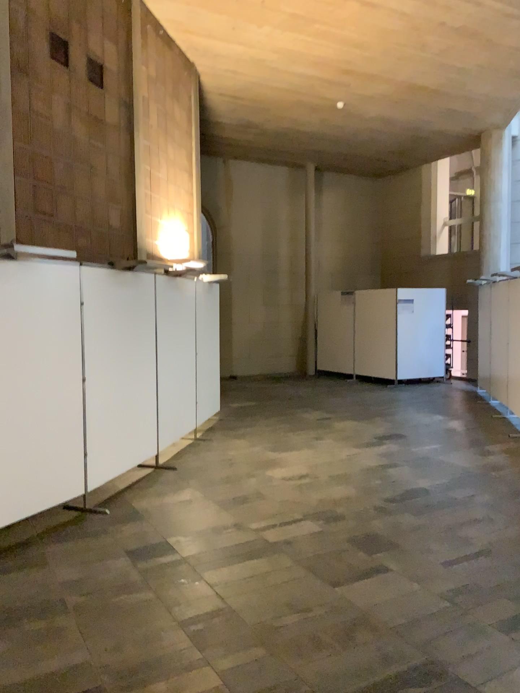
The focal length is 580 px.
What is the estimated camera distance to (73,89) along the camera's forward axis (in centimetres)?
489

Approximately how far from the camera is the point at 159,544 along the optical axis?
3.76 metres

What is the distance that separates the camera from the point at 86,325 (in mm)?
4566

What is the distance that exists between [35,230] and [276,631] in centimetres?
328

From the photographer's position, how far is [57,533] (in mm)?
3934

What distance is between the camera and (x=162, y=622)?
2.86 meters

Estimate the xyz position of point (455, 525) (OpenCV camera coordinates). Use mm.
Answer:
(1382, 1313, 4055)

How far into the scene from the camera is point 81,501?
449 cm

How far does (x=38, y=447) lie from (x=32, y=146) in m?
2.25

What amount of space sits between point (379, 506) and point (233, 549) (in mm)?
1317

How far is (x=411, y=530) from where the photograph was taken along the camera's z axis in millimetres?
3959

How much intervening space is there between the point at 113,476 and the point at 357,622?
8.88 ft

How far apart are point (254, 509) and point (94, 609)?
1.62 metres

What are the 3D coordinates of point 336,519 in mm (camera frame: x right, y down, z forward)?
(555, 1307, 4156)

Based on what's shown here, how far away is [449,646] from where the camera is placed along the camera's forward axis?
2.67 meters

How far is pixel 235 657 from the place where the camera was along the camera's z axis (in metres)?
2.59

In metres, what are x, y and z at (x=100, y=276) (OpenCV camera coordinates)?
(-1.31, -0.52, 4.74)
